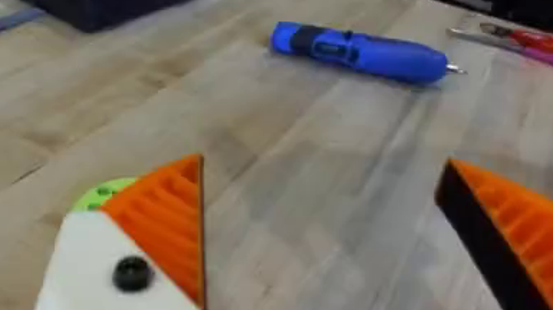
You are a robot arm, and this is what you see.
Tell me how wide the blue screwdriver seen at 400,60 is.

0.043 meters

